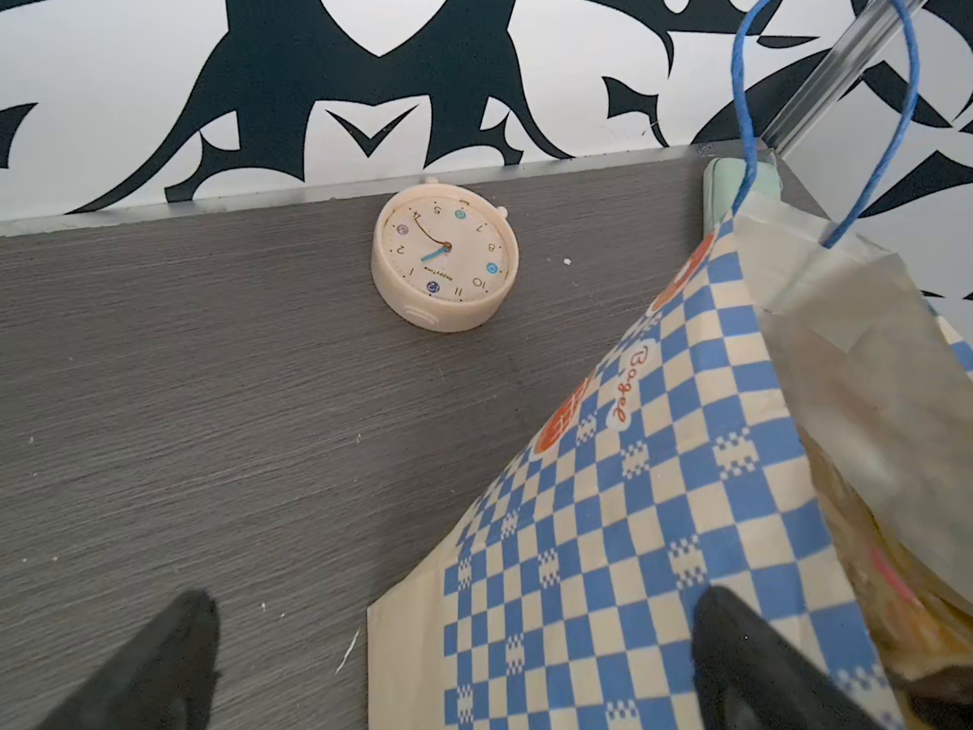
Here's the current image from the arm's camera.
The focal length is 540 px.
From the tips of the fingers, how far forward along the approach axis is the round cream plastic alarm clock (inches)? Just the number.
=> 14.8
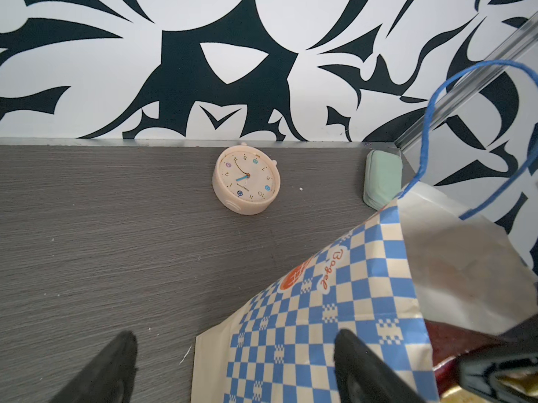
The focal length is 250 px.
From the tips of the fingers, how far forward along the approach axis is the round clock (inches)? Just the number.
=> 14.4
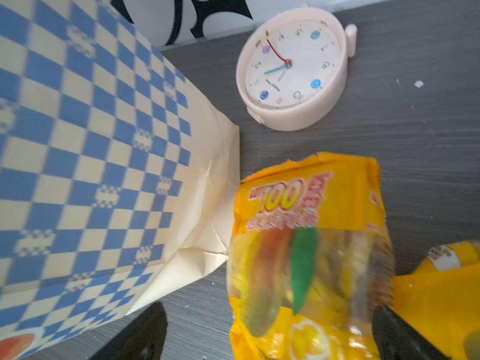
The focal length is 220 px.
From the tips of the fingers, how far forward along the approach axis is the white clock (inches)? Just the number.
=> 8.4
